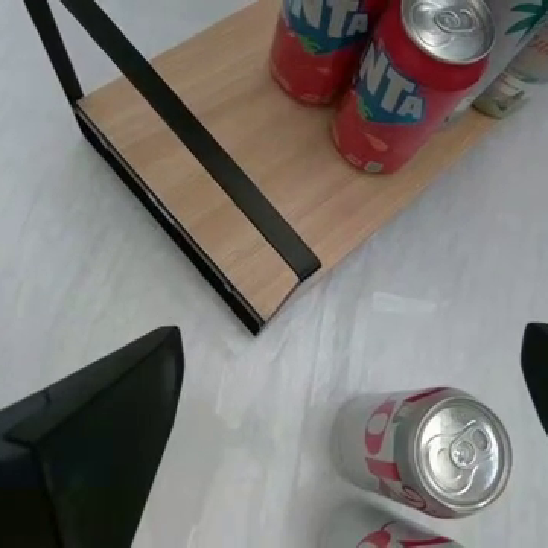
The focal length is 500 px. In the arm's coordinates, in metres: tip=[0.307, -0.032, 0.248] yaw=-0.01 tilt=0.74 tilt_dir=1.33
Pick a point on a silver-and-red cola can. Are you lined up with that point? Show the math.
Silver-and-red cola can: pixel (445, 449)
Going straight down, the gripper lands at: (242, 425)
Error right in the picture ≈ 0.090 m
Error up in the picture ≈ -0.016 m
Picture right, in the arm's axes = (cos(yaw), sin(yaw)) = (cos(-0.01), sin(-0.01)) = (1.000, -0.010)
Picture up, in the arm's axes = (-sin(yaw), cos(yaw)) = (0.010, 1.000)
Move = error right × picture right + error up × picture up = 0.090 × (1.000, -0.010) + (-0.016) × (0.010, 1.000) = (0.090, -0.017) m
New position = tip + move = (0.307, -0.032) + (0.090, -0.017) = (0.397, -0.049) m
Distance to move = √(0.090² + (-0.017)²) = 0.092 m
Lined up (within 0.02 m)? 0.092 ≥ 0.02, so no
